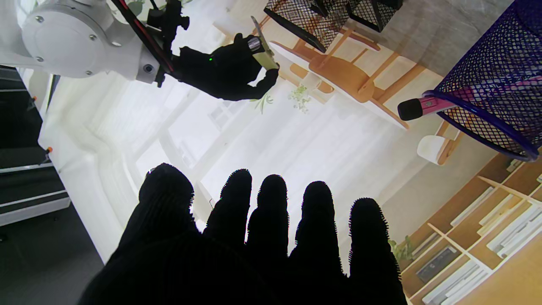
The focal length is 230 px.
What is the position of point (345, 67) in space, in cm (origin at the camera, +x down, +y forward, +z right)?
(-19.5, 51.4, 17.9)

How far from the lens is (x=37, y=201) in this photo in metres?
2.561

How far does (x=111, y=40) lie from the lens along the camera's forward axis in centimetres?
26.6

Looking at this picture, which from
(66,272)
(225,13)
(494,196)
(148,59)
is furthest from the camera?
(66,272)

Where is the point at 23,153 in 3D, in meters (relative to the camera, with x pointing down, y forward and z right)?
(-0.020, 2.798, -2.969)

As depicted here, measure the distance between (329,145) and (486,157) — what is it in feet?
0.849

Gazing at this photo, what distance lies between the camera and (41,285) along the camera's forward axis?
2167mm

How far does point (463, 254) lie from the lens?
37.1 centimetres

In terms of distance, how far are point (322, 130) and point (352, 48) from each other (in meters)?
0.199

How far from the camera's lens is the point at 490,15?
0.213 m

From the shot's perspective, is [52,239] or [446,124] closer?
[446,124]

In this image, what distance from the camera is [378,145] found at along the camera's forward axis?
454mm

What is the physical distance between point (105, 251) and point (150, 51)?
31.77 inches

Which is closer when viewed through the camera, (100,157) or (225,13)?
(225,13)

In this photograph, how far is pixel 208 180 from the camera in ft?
2.042

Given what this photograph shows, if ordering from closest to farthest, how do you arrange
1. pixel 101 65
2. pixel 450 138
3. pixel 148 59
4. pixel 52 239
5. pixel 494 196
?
pixel 101 65 → pixel 148 59 → pixel 494 196 → pixel 450 138 → pixel 52 239

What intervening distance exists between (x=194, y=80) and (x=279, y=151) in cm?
26.2

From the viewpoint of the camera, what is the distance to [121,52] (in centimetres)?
27.6

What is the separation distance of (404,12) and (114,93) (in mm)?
992

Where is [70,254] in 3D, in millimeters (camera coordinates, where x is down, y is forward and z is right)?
(1056, 2445, -2076)

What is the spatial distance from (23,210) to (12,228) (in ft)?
0.659

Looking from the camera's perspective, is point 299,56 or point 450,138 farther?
point 299,56

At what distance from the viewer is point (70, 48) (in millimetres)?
250
